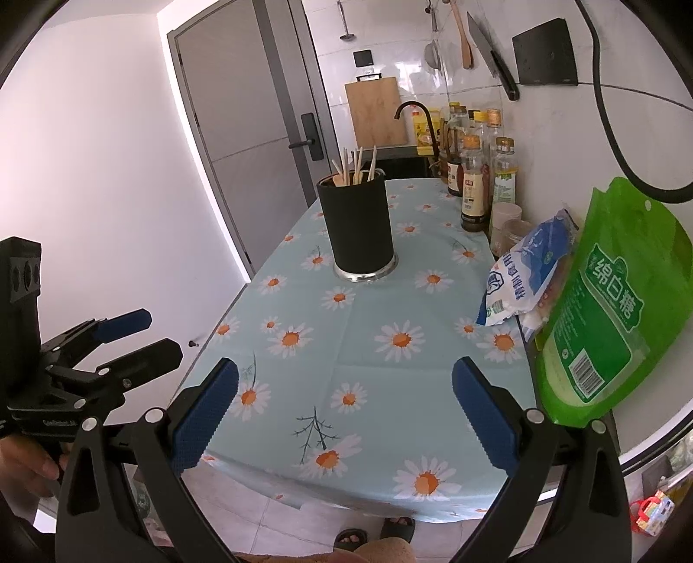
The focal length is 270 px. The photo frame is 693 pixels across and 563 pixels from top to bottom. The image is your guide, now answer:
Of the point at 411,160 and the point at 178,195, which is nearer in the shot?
the point at 411,160

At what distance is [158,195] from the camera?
1223mm

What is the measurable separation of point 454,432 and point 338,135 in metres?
1.389

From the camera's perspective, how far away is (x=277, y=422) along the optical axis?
0.270 m

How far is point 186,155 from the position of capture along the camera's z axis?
53.62 inches

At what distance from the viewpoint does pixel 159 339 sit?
1.274 m

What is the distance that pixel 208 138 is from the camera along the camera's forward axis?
4.427ft

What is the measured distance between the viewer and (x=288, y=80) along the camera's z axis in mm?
1074

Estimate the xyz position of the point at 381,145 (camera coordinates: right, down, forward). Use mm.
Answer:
(191, -716, 1197)

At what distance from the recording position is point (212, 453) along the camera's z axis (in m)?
0.244

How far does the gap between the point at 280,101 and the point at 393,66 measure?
632mm

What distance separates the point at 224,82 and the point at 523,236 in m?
1.678

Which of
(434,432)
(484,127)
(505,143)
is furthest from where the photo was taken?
(484,127)

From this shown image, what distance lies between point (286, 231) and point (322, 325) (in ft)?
4.732

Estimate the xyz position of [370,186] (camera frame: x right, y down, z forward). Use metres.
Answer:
(0.038, -0.145, 0.364)

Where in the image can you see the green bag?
(615, 302)

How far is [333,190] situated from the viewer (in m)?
0.365

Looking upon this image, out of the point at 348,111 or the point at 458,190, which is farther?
the point at 348,111
